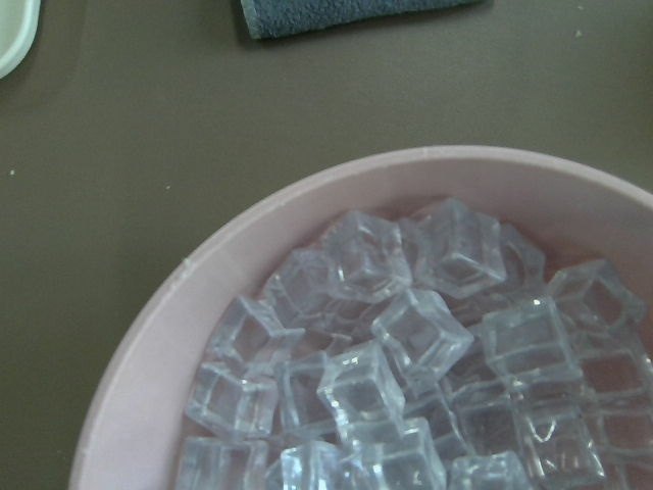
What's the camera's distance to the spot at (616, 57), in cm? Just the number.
22.7
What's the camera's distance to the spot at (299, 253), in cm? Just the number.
15.7
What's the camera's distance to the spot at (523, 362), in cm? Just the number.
15.5
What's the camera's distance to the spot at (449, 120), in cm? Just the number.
22.5
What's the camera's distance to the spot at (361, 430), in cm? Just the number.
15.7
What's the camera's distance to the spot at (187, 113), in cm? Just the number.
22.7
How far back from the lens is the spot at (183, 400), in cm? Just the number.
16.0
